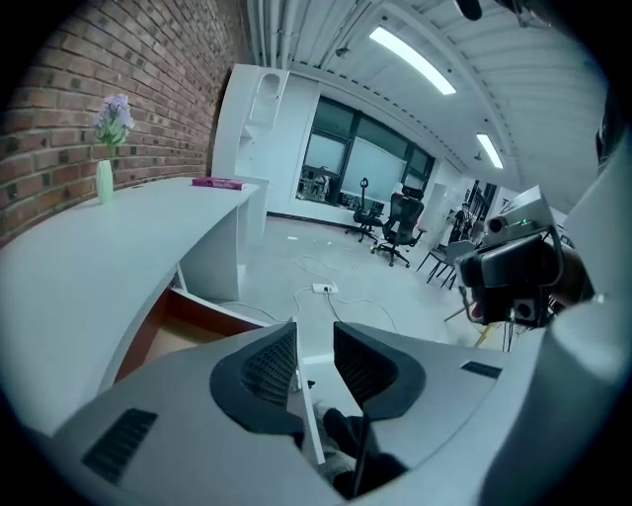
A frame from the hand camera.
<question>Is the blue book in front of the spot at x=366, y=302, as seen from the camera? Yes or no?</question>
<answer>This photo doesn't show any blue book.</answer>
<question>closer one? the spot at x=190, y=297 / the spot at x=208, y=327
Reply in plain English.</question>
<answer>It's the spot at x=190, y=297.</answer>
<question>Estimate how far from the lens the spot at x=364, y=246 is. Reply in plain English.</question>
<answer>Roughly 2798 mm.</answer>
